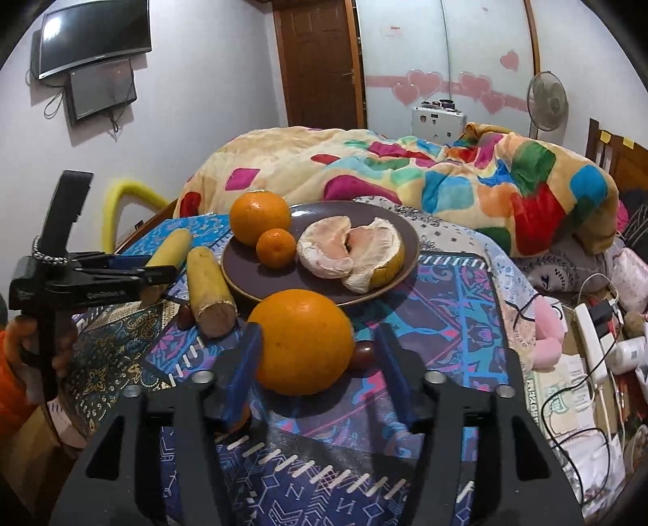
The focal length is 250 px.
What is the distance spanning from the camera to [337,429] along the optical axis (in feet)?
0.395

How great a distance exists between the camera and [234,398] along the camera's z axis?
69 millimetres

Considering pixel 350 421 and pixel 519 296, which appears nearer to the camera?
pixel 350 421

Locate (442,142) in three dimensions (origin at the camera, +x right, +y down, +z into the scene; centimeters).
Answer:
(81.8, -81.5, 132.8)

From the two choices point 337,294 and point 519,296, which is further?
point 519,296

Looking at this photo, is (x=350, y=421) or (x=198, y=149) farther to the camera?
(x=198, y=149)

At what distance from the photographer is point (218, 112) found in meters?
1.574

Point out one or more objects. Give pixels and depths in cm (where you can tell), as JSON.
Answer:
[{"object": "peeled pomelo", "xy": [348, 251]}, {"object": "brown plate", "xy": [409, 259], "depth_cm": 20.1}, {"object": "dark red fruit", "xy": [363, 354], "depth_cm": 14.5}, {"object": "heaped colourful blanket", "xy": [405, 170], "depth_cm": 53.0}]

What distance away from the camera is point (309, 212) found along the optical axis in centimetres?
31.5

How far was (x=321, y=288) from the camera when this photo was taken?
0.206 meters

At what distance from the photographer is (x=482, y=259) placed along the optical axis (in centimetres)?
21.9

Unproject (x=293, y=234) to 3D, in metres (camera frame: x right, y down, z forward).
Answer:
(-0.028, -0.040, 0.290)

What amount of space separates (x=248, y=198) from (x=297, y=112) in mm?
2705

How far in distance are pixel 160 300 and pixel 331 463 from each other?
0.733 ft

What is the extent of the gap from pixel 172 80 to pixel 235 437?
1834 mm

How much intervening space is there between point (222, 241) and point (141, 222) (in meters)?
1.248

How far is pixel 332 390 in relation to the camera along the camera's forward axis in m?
0.142

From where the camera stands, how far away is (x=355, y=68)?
1450mm
